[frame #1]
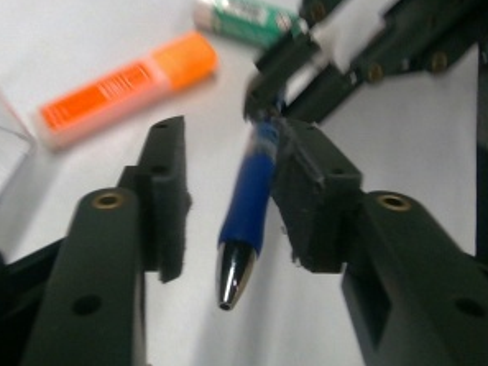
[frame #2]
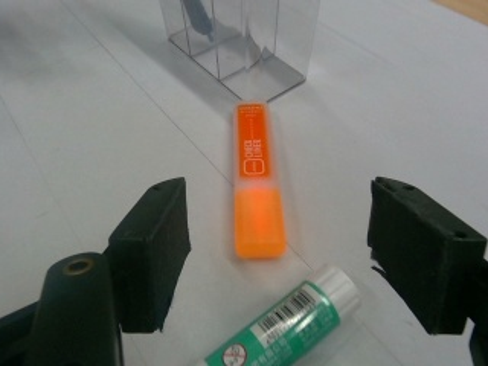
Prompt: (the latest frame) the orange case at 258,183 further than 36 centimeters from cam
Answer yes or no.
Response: No.

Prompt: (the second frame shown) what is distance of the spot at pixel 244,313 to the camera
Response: Roughly 16.5 centimeters.

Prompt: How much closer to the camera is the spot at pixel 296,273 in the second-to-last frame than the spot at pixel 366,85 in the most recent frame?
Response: 7.5 centimeters.

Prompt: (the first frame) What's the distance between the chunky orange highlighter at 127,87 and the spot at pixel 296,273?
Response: Roughly 13.9 centimeters.

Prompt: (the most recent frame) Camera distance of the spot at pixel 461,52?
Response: Roughly 28.5 centimeters.

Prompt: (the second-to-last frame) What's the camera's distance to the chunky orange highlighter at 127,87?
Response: Roughly 20.0 centimeters.

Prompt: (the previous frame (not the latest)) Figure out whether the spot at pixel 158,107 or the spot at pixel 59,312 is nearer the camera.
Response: The spot at pixel 59,312.

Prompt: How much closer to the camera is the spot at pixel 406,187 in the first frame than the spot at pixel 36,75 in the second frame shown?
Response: 5.6 centimeters.

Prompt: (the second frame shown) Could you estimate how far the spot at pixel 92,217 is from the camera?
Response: Roughly 19.8 centimeters.

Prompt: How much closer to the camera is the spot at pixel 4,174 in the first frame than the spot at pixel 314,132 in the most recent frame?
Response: 5.3 centimeters.

